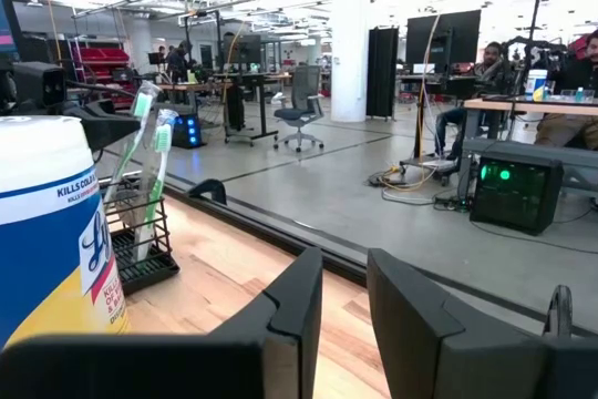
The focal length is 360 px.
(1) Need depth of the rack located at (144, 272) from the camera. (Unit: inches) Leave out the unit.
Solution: 17.0
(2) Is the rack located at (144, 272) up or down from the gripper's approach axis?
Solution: down
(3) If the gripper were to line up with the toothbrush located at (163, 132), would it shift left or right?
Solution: left
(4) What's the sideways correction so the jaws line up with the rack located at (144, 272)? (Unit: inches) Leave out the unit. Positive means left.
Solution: 8.4
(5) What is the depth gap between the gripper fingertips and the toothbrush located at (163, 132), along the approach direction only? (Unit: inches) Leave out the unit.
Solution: 11.5
